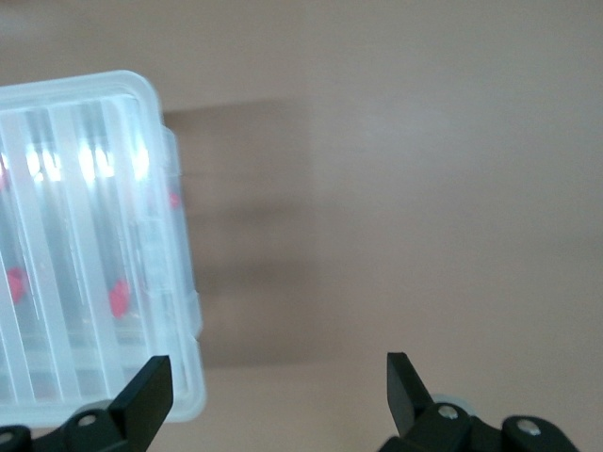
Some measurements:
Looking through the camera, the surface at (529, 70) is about 504 millimetres away.
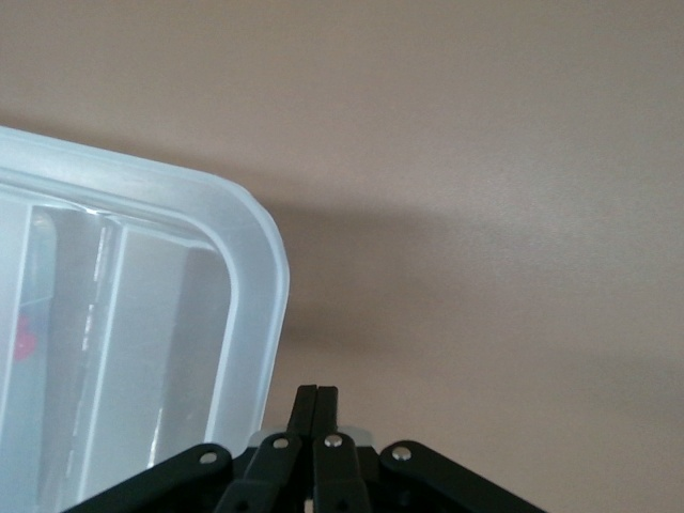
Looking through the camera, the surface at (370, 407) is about 302 millimetres away.
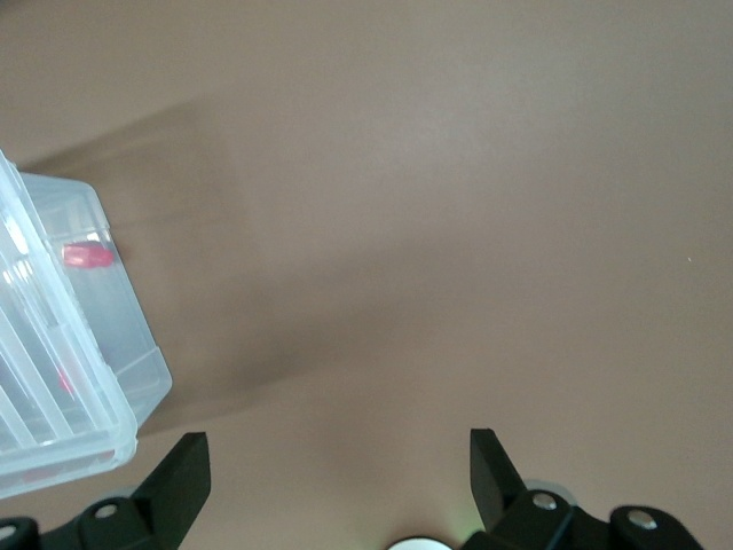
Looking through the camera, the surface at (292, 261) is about 627 millimetres away.
